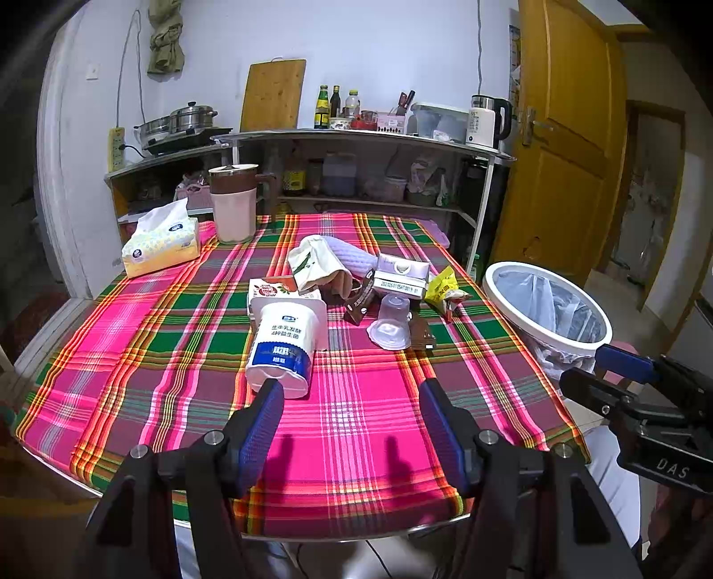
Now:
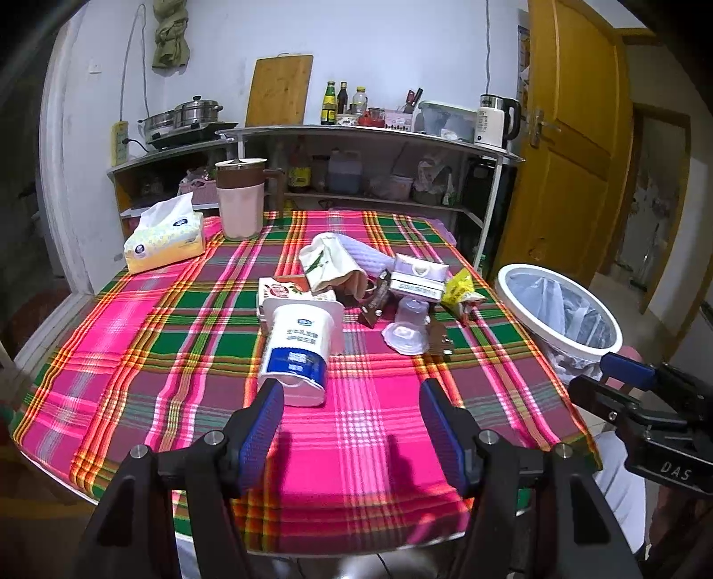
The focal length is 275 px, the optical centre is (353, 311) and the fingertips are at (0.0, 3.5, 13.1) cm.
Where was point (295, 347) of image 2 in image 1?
[278, 341]
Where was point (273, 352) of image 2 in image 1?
[259, 346]
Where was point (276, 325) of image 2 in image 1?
[262, 322]
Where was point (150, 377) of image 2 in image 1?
[147, 373]
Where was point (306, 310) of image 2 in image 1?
[290, 307]
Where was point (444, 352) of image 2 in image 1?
[426, 346]
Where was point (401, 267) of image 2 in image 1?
[384, 266]
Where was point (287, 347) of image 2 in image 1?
[271, 341]
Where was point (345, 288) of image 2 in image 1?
[332, 288]
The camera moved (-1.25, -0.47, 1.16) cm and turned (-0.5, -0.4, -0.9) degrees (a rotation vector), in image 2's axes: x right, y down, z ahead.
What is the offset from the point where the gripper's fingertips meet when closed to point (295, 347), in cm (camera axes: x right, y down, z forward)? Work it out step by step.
In image 1: (278, 341)
Lens distortion: small
Corrected for the turn = (278, 341) rotated by (0.5, 0.4, 0.9) degrees = (280, 337)
Shift in x = 280 - 295 = -15 px
Pixels from centre = 280 - 353 = -73 px
Depth = (focal length × move right - pixels from centre × move ahead) / shift = (275 × (-1.25) - (-73) × 1.16) / (-15) = (-343.75 - (-84.68)) / (-15) = -259.07 / (-15) = 17.3 cm
Right of the camera ≈ -3.8 cm
Down from the camera ≈ 2.3 cm
Offset = (right, down, depth) - fingertips = (-3.8, 2.3, 17.3) - (0.0, 3.5, 13.1) = (-3.8, -1.2, 4.2) cm
Between the fingers? no
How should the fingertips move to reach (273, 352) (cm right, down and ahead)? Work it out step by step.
In image 1: (259, 346)
Lens distortion: too large to triangulate
Depth by eye ≈ 17.2 cm
Right of the camera ≈ -5.2 cm
Down from the camera ≈ 2.7 cm
Offset = (right, down, depth) - fingertips = (-5.2, 2.7, 17.2) - (0.0, 3.5, 13.1) = (-5.2, -0.8, 4.1) cm
Between the fingers? no
